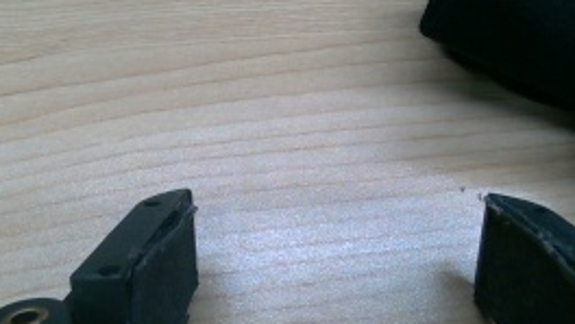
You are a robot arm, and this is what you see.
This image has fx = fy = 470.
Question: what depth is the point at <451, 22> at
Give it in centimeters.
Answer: 12.3 centimeters.

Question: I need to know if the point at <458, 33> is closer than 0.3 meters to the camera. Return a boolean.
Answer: true

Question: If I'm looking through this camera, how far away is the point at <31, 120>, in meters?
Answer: About 0.131 meters from the camera.

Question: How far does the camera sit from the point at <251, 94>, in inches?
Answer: The depth is 5.4 inches.

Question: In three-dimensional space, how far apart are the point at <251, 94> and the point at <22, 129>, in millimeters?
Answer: approx 63 millimeters

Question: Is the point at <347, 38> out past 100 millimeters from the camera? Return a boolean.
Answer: true

